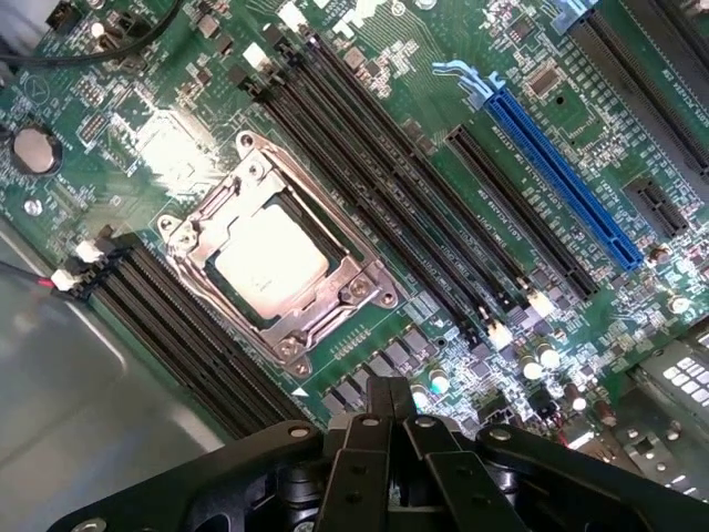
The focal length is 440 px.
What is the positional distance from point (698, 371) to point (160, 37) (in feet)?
0.853

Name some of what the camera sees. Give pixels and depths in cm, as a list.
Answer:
- green motherboard (145, 145): 19.9 cm
- cpu (271, 267): 19.6 cm

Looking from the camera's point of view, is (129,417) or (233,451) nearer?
(233,451)

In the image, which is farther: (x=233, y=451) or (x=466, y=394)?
(x=466, y=394)

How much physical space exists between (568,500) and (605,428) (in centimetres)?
12.7

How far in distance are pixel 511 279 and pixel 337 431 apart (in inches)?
4.33

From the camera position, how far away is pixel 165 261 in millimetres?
211

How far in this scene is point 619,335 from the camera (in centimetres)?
19.1

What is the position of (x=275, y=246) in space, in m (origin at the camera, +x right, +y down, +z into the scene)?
(-0.035, -0.011, 0.194)

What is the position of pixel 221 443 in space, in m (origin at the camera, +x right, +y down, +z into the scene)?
(-0.070, 0.092, 0.230)

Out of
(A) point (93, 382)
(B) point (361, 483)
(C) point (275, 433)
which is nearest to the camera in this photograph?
(B) point (361, 483)

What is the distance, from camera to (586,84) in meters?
0.170

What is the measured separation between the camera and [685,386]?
167 millimetres

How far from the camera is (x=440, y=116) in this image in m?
0.180

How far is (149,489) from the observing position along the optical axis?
0.080 meters

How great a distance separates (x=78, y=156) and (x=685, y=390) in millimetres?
279

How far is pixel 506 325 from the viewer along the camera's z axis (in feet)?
0.595

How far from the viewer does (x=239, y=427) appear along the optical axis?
223 mm
